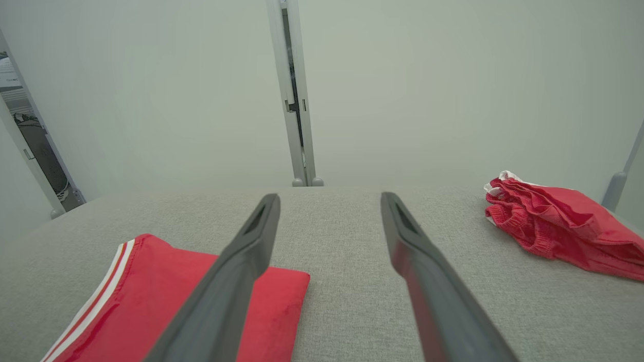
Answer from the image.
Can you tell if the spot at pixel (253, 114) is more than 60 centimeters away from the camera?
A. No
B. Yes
B

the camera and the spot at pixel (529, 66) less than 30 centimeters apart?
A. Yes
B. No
B

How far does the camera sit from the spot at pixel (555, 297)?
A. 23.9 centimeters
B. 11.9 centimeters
A

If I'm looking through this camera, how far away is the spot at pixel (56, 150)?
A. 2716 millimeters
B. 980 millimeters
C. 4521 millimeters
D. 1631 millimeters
B

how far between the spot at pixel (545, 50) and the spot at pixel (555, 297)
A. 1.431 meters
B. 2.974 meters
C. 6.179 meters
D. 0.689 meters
D

